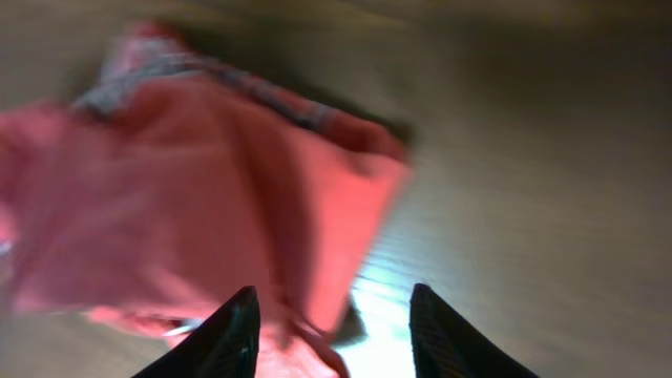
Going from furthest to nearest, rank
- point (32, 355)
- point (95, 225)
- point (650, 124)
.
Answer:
point (32, 355)
point (650, 124)
point (95, 225)

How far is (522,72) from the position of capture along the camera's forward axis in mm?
180

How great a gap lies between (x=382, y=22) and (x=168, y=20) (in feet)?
0.47

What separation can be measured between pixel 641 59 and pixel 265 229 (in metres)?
0.20

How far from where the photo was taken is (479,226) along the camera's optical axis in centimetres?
19.3

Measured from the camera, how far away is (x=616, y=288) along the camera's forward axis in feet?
0.59

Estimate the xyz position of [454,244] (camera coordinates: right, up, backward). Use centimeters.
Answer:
(7.0, -3.3, -19.7)

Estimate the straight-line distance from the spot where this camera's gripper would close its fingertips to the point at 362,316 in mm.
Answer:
131

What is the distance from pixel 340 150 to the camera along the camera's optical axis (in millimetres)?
174

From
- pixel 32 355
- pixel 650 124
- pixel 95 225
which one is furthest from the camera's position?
pixel 32 355

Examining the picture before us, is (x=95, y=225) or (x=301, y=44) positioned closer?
(x=95, y=225)

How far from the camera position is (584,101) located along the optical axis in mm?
174

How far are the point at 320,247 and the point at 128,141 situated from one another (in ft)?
0.34

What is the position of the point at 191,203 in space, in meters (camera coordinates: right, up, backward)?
(-0.060, -0.007, -0.144)

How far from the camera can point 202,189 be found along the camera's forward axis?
14.8cm

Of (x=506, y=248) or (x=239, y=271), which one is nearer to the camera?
(x=239, y=271)

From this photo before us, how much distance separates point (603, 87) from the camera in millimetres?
172

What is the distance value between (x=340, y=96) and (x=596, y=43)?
13.4cm

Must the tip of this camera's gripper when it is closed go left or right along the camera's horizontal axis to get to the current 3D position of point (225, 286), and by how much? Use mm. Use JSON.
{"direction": "left", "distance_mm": 44}

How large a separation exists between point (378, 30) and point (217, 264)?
6.02 inches

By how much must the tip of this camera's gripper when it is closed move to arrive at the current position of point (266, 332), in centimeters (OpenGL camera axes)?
(-2.9, -2.9, -5.6)

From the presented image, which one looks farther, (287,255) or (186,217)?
(287,255)

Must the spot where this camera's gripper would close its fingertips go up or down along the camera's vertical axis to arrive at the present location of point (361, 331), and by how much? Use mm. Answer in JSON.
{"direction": "down", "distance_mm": 57}

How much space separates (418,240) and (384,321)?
0.06 m

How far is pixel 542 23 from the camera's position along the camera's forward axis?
17.5 cm

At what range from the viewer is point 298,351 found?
0.18 meters

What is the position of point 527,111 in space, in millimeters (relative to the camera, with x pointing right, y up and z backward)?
(104, 41, -181)
